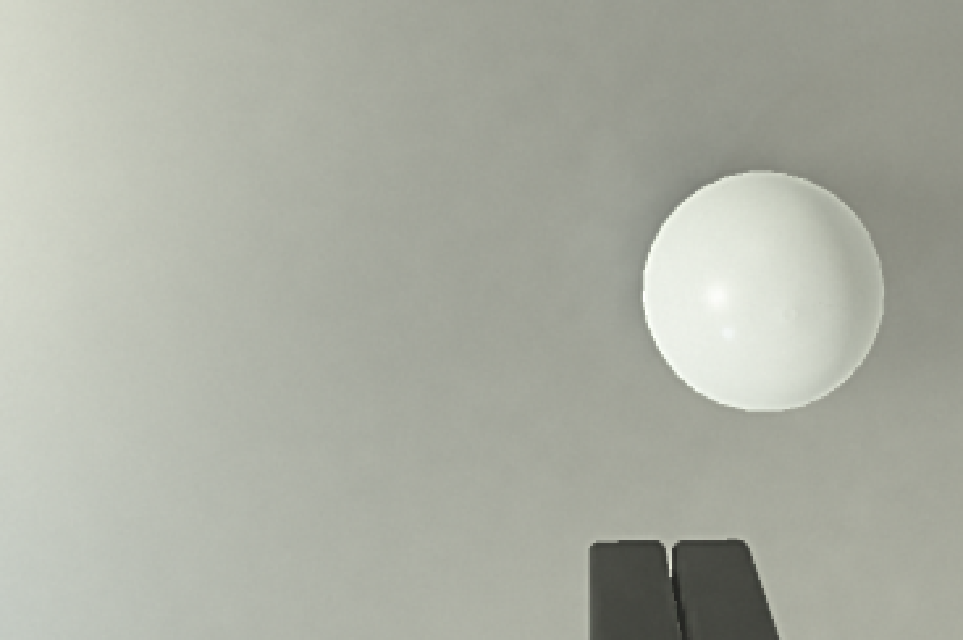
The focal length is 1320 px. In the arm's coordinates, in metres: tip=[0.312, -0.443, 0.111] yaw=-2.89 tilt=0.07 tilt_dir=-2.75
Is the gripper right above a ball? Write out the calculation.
Ball: at (764, 292)
Where the gripper would land: (593, 388)
Offset right in the picture ≈ 0.024 m
Offset up in the picture ≈ 0.027 m
Picture right, in the arm's axes = (cos(yaw), sin(yaw)) = (cos(-2.89), sin(-2.89)) = (-0.969, -0.249)
Picture up, in the arm's axes = (-sin(yaw), cos(yaw)) = (0.249, -0.969)
Move = offset right × picture right + offset up × picture up = 0.024 × (-0.969, -0.249) + 0.027 × (0.249, -0.969) = (-0.017, -0.032) m
New position = tip + move = (0.312, -0.443) + (-0.017, -0.032) = (0.295, -0.475) m
Length of the move = √((-0.017)² + (-0.032)²) = 0.036 m
Lined up (within 0.02 m)? 0.036 ≥ 0.02, so no
